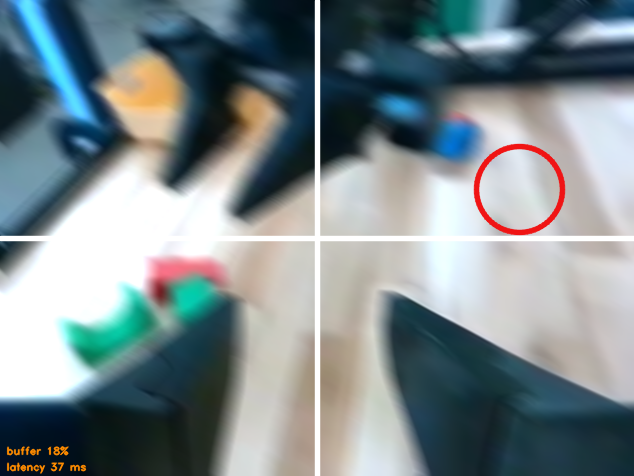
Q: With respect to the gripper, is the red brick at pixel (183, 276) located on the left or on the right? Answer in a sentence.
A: In the photo, the red brick at pixel (183, 276) is found to the left of the gripper.
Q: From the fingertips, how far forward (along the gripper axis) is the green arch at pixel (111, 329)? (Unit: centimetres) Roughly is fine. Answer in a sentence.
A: Counting only the direction the gripper points, the green arch at pixel (111, 329) is ahead of the jaw tips by 19 cm.
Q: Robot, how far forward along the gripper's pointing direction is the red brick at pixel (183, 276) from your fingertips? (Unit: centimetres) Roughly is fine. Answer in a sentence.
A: The along-axis distance from the fingertips to the red brick at pixel (183, 276) works out to 22 cm.
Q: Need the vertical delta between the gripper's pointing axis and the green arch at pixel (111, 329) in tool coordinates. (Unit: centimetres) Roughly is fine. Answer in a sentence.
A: To bring the jaws onto the green arch at pixel (111, 329) vertically in the wrist view, the gripper should travel 12 cm down.
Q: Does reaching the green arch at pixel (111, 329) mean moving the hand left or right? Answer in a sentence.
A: From the hand's current position, the green arch at pixel (111, 329) is to the left.
